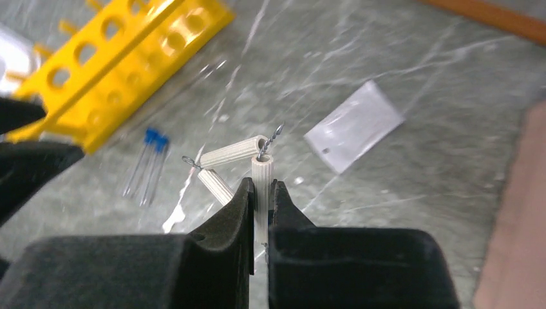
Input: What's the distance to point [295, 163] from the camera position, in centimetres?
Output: approximately 31.9 cm
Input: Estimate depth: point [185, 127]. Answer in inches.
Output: approximately 12.8 in
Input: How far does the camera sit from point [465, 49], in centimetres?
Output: approximately 31.7 cm
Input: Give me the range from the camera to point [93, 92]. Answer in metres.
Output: approximately 0.314 m
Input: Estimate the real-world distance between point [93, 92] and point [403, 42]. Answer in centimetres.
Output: approximately 35.9 cm
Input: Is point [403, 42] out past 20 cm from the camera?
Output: yes
